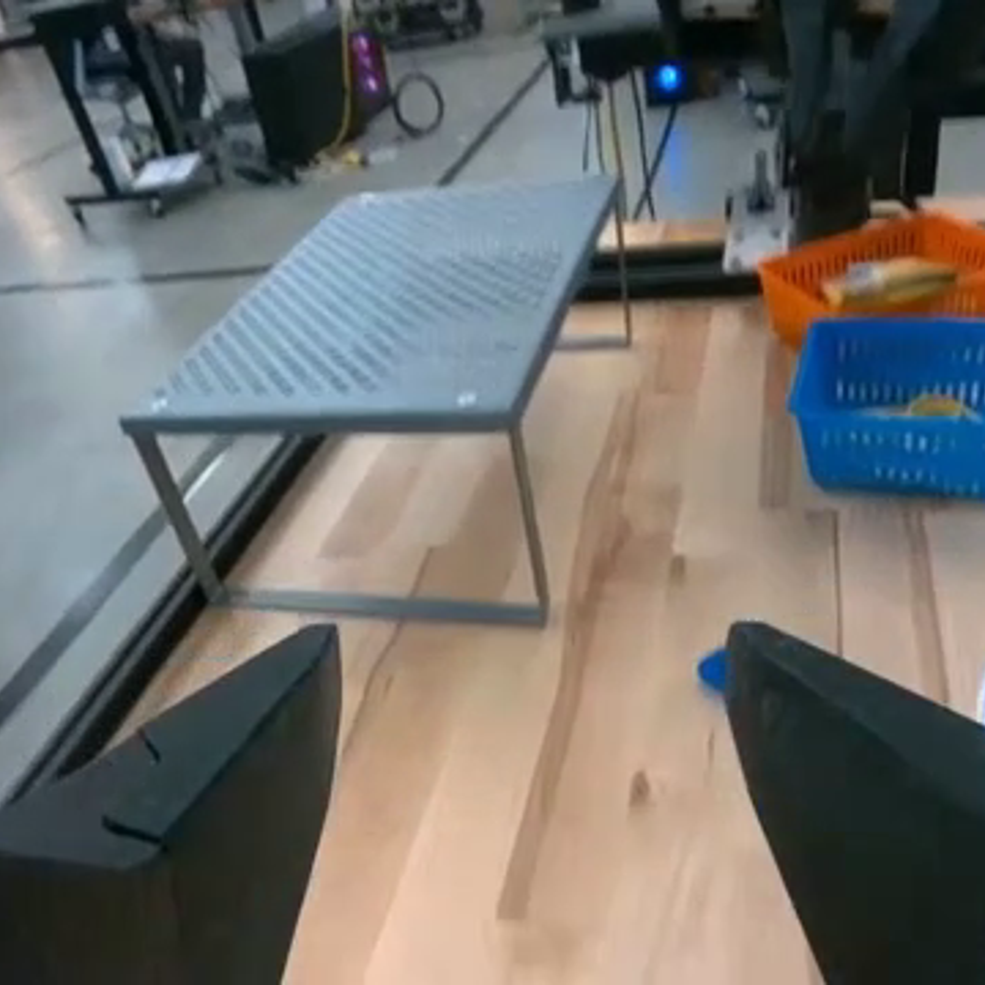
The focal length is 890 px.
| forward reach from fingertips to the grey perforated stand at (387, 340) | 38 centimetres |
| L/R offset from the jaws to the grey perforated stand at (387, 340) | left: 5 centimetres |
